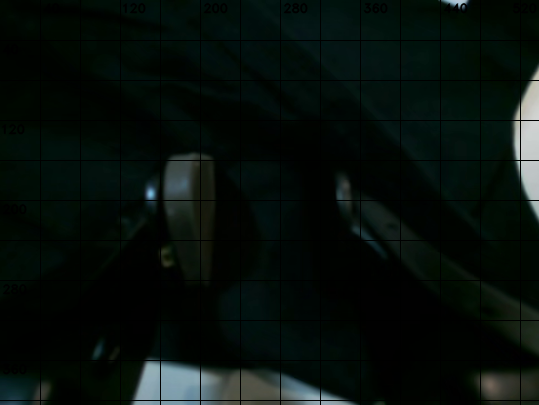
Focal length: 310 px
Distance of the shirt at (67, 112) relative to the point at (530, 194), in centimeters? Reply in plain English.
Just about 19.3 centimetres.
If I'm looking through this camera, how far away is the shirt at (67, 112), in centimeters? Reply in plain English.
Roughly 11.6 centimetres.
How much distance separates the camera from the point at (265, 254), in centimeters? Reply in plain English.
It's roughly 11.1 centimetres from the lens.
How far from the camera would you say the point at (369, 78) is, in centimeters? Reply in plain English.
Estimated at 12.9 centimetres.
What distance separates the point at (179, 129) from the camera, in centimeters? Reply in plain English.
Roughly 11.7 centimetres.
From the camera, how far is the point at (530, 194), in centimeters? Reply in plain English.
It's 13.4 centimetres away.
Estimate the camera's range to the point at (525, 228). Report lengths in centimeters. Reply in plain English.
Roughly 12.0 centimetres.
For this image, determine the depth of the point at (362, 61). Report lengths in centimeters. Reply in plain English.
Roughly 13.0 centimetres.
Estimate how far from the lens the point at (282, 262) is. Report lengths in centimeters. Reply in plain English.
11.1 centimetres or so.
